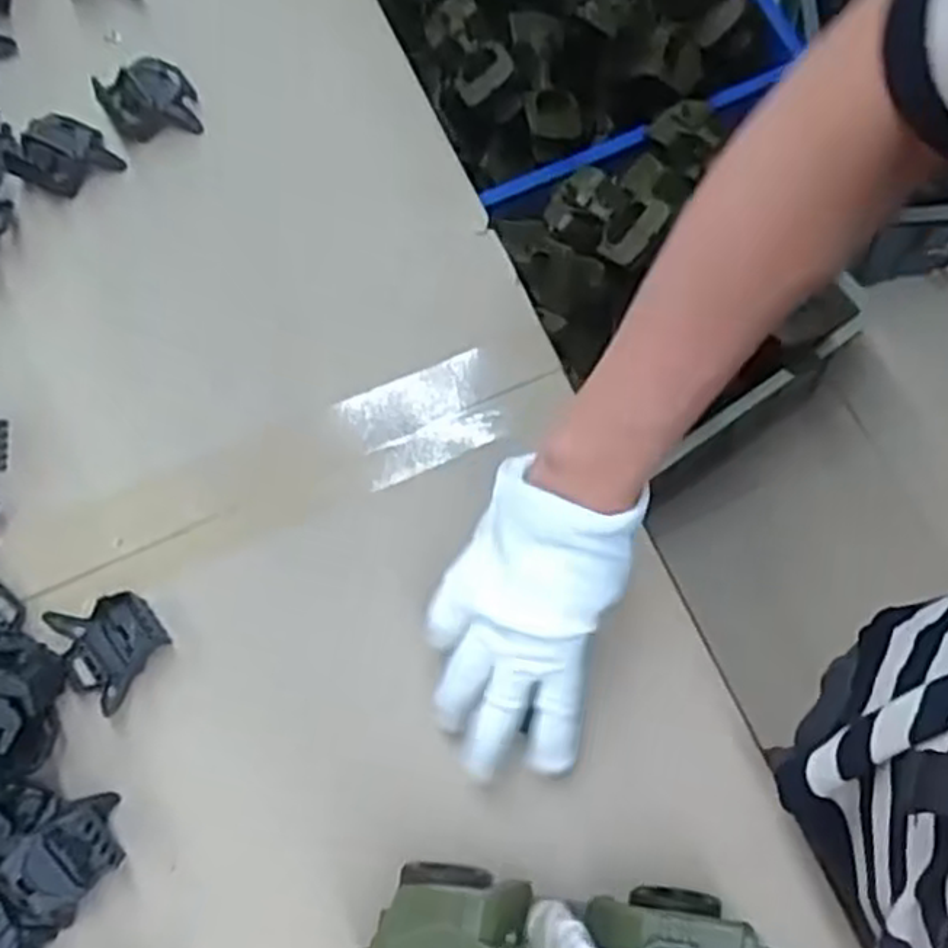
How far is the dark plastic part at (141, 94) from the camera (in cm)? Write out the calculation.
Edges: (94, 96), (198, 96)
Actual span ≈ 6.7 cm
Span in pixels = 198 - 94 = 104 px
Focal length ≈ 960 px
Distance = focal length × actual span / span in pixels = 960 × 6.7 / 104 = 61.8 cm
